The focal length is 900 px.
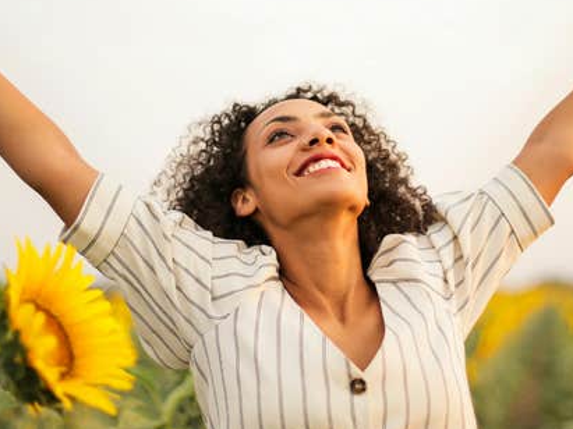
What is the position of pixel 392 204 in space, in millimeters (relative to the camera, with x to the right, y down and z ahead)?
(259, -26, 2206)

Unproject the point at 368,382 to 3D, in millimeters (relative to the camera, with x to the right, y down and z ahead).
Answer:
(138, 282, 1519)

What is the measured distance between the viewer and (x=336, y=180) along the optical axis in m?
1.72

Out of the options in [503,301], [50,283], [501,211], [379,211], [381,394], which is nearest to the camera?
[50,283]

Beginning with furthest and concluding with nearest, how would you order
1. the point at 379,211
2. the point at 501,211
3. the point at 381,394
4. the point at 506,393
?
the point at 506,393
the point at 379,211
the point at 501,211
the point at 381,394

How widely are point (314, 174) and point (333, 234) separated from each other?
127mm

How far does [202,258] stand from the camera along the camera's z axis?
1.70 meters

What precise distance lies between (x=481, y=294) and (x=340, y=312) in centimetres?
33

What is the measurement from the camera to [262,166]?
1.88m

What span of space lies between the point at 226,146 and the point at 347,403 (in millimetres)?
920

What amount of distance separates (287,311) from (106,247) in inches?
13.3

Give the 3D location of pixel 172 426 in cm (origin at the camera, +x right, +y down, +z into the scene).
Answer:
(-31, 57, 245)

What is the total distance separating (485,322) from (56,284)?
15.2ft

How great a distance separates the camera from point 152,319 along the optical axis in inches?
65.8

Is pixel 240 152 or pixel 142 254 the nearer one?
pixel 142 254

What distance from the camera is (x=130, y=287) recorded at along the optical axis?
5.33 ft

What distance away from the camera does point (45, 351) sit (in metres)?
1.11

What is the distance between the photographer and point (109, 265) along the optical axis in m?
1.60

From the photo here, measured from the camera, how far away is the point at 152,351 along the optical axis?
1741mm

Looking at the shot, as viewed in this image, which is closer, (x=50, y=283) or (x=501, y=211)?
(x=50, y=283)

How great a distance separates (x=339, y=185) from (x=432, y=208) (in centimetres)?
43

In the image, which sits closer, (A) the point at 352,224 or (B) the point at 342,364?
(B) the point at 342,364

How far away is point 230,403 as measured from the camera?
153cm
